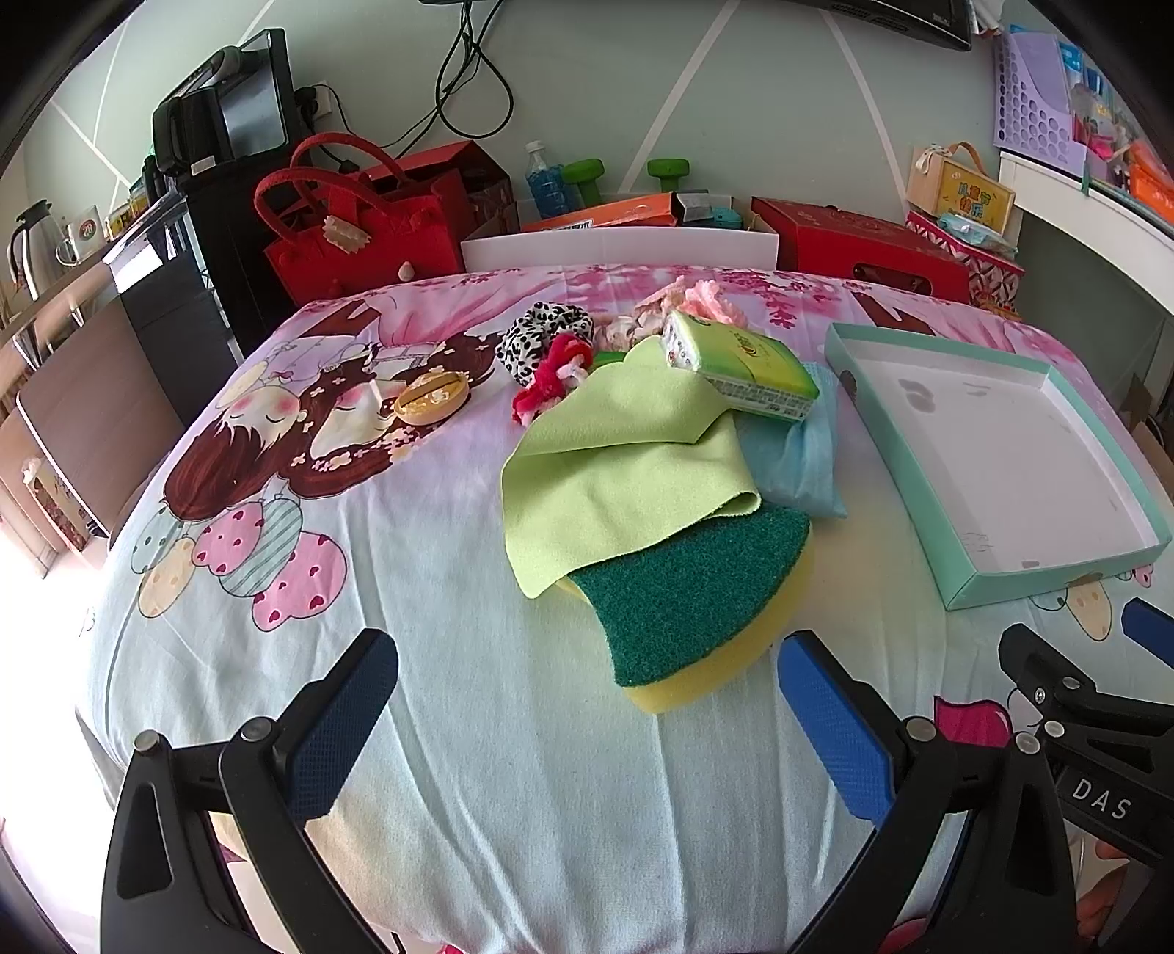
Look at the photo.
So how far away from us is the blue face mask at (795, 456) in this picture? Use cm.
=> 18.7cm.
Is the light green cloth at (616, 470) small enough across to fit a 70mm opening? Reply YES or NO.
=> NO.
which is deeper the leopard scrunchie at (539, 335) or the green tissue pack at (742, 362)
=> The leopard scrunchie.
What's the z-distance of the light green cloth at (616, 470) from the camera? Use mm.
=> 174mm.
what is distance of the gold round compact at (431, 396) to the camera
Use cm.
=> 27.4cm.
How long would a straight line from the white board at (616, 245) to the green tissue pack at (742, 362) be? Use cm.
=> 40.7cm.
